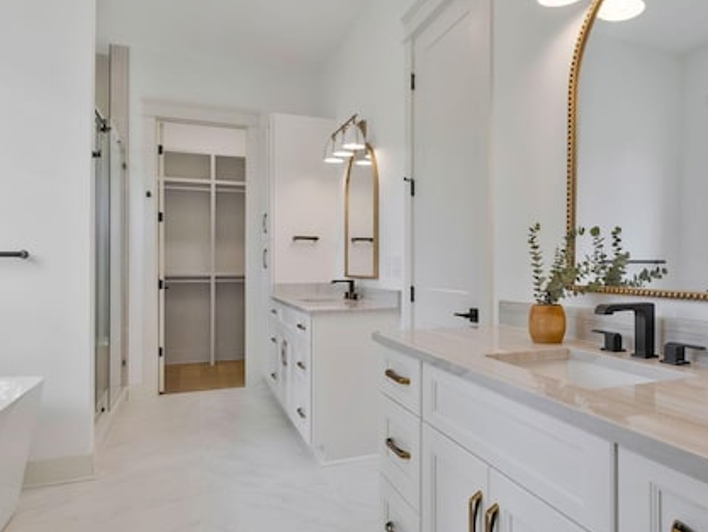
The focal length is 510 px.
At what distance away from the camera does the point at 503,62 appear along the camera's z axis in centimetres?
195

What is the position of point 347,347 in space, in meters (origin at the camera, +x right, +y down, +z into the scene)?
(-0.02, 0.46, 2.91)

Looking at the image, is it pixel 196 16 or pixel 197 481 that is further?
pixel 196 16

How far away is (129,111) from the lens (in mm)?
4340

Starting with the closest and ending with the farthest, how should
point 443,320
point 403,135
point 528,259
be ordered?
point 528,259 < point 443,320 < point 403,135

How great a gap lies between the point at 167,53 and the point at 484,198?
3.38 m

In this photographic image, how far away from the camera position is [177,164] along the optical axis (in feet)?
17.4

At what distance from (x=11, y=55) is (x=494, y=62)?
7.72 feet

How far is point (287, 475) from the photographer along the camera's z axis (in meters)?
2.71

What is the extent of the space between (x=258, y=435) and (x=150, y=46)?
3.18m

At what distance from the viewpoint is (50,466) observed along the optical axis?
109 inches

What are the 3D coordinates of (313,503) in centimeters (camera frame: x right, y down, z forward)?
(-17, 109, 238)

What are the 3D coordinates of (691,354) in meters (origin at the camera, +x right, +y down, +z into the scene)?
(0.81, 0.21, 1.13)

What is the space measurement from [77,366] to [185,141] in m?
2.81

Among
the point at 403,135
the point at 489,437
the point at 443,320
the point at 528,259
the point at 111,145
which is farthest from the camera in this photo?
the point at 111,145

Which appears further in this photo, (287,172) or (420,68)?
(287,172)

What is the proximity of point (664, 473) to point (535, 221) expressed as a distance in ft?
3.99

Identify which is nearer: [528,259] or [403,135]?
[528,259]

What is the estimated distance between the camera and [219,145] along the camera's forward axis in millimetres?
5138

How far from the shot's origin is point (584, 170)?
59.6 inches

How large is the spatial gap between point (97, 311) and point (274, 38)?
7.88 ft

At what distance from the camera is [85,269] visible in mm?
2824

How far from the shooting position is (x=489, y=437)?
1062 millimetres
